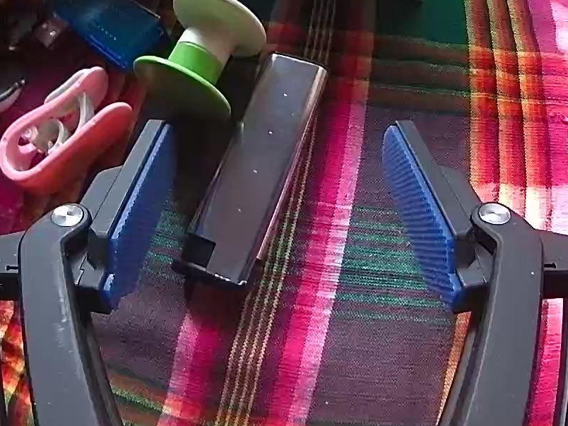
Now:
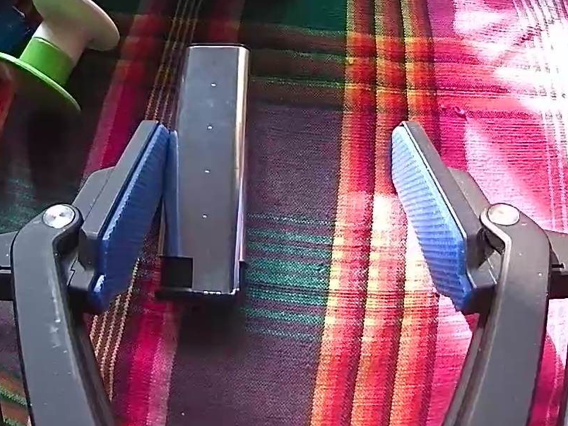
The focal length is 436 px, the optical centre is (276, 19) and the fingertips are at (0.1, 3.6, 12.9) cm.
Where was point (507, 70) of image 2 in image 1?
out of view
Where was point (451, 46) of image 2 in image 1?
[555, 60]
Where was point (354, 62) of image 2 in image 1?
[477, 73]
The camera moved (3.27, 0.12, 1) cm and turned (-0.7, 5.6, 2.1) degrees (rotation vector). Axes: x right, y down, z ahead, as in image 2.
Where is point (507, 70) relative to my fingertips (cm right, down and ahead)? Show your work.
Same point in image 1: out of view, so can't triangulate
Estimated depth ≈ 13.7 cm
Right of the camera ≈ 8.1 cm
Down from the camera ≈ 1.8 cm
From the fingertips = (right, down, depth) - fingertips = (8.1, 1.8, 13.7) - (0.1, 3.6, 12.9) = (8.0, -1.8, 0.8) cm
Between the fingers? no
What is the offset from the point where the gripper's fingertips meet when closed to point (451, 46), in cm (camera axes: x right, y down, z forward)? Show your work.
Same point in image 1: (555, 60)
Lens distortion: too large to triangulate
Estimated depth ≈ 14.3 cm
Right of the camera ≈ 6.1 cm
Down from the camera ≈ 0.9 cm
From the fingertips = (right, down, depth) - fingertips = (6.1, 0.9, 14.3) - (0.1, 3.6, 12.9) = (6.0, -2.7, 1.4) cm
Between the fingers? no
